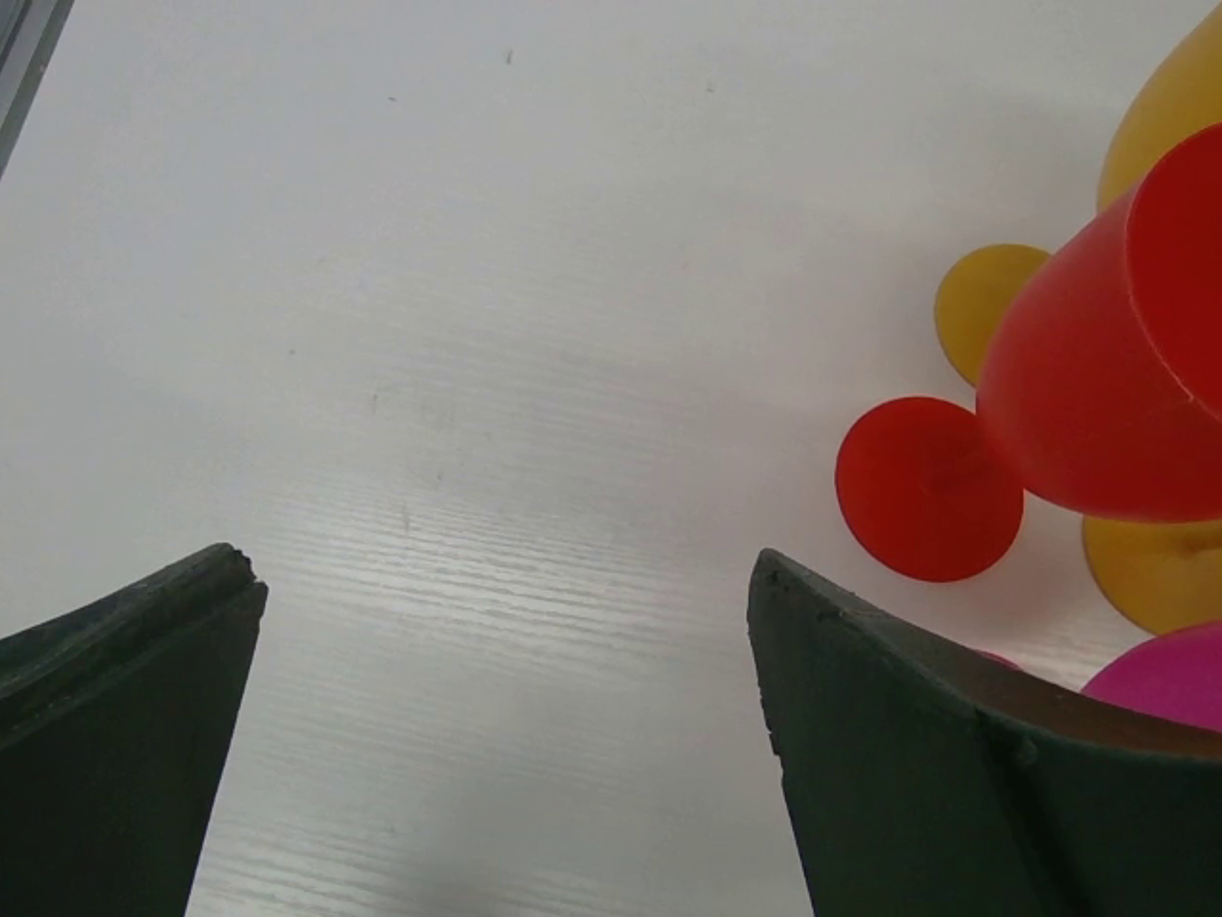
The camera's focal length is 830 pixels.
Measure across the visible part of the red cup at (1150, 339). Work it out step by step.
True size ≈ 7.9 cm
Endpoints: (1150, 172), (1150, 520)
Apparent size = 520 - 172 = 348 px
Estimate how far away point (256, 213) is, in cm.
34.2
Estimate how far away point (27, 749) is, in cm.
8.2
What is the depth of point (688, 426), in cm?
32.7
